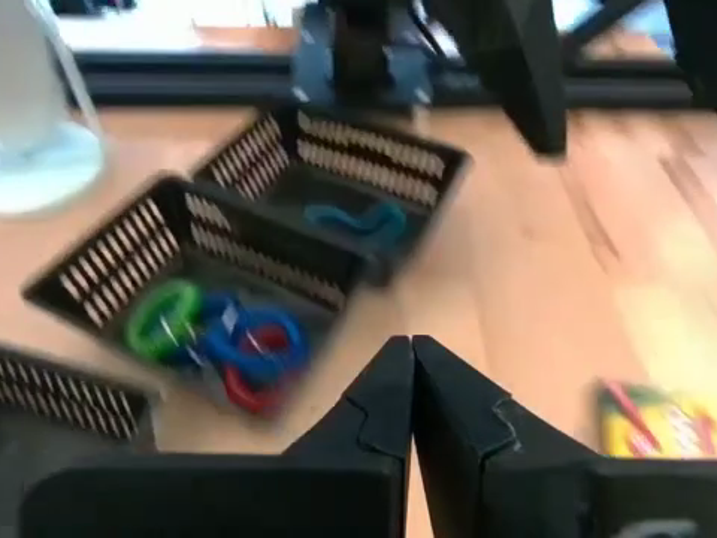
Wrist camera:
> How far does the black baskets at pixel column 217, row 262 lie from the point of view of this shot? Measure in inches. Number only.
12.9
> Now determine: point column 72, row 295 or point column 194, row 133, which is farther from the camera?
point column 194, row 133
> Between point column 318, row 334 and the black baskets at pixel column 217, row 262, how far is it? Measure in inches. Number only.
3.5
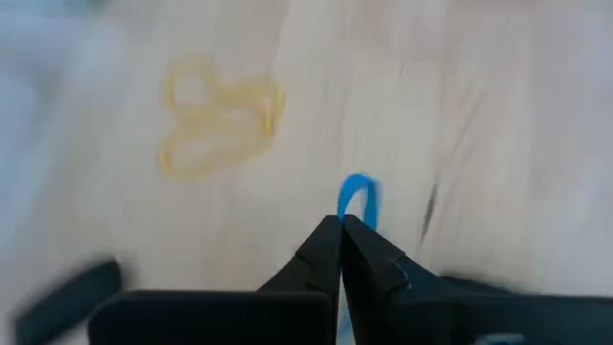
> How far does point column 119, row 45 lie from the point of view of this shot? Measure in inches. Number only.
8.2
> Now determine: point column 455, row 227 or point column 28, row 199, which is farther from the camera?
point column 28, row 199
> Between point column 455, row 227 and point column 519, row 209, how far is it? Measure in inches. Number only.
1.2
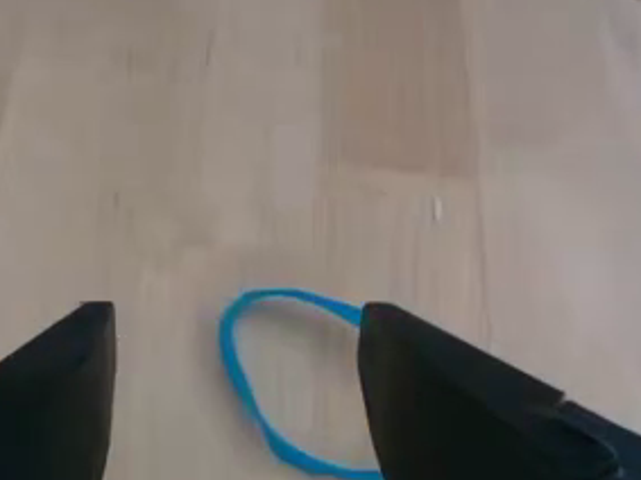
> How far does point column 438, row 444 lie from the point of view of this shot? Measure in inches. Number only.
3.4
> Now determine: point column 293, row 132 or point column 32, row 352, which is farther from the camera?
point column 293, row 132
> Between point column 526, row 164 and point column 438, row 444, how far is it? Measure in inches. Number only.
6.5
